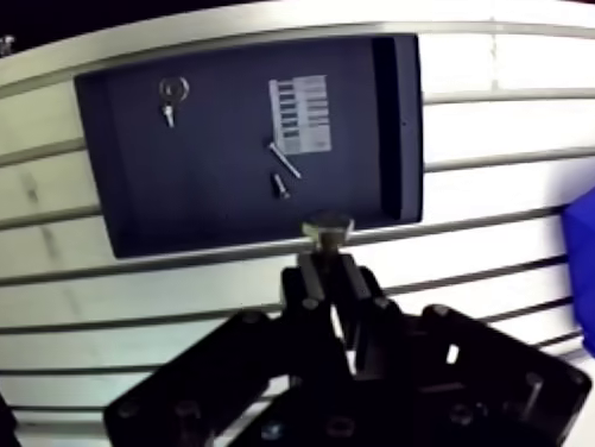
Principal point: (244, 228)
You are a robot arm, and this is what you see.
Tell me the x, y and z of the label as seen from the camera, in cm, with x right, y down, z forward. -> (3.6, -7.1, 28.6)
